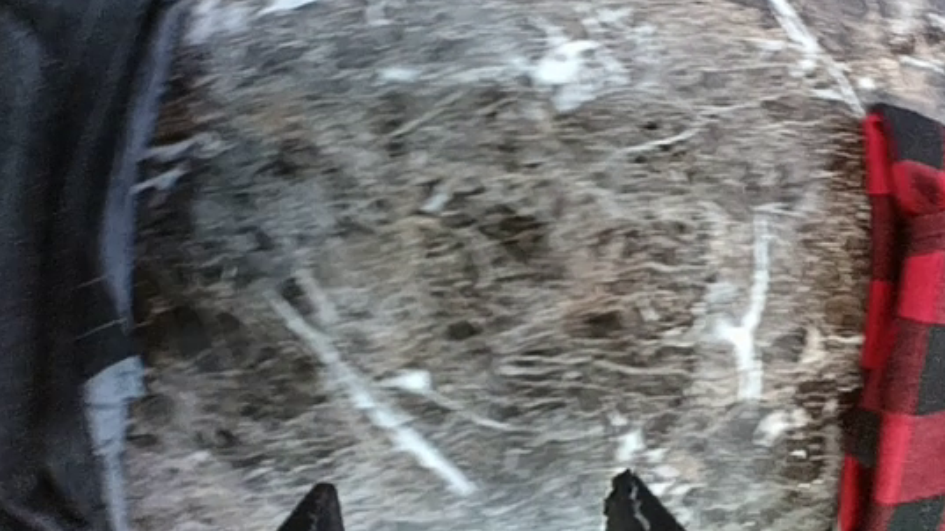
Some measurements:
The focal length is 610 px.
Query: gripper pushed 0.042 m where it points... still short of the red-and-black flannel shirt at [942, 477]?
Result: Yes
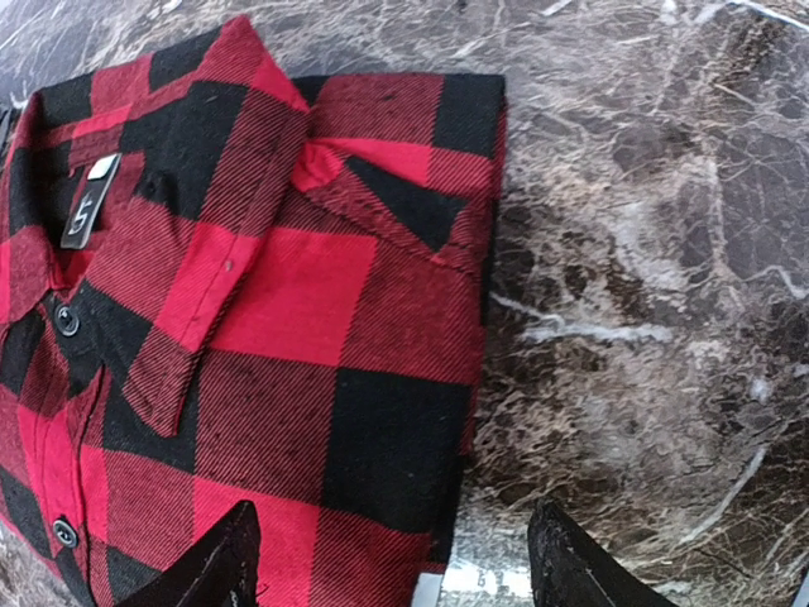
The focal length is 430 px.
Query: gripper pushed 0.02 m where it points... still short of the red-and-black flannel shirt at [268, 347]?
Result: Yes
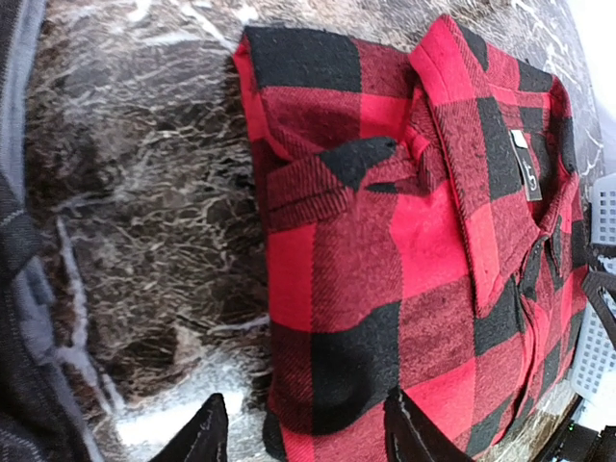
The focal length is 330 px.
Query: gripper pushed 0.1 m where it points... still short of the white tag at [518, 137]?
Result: No
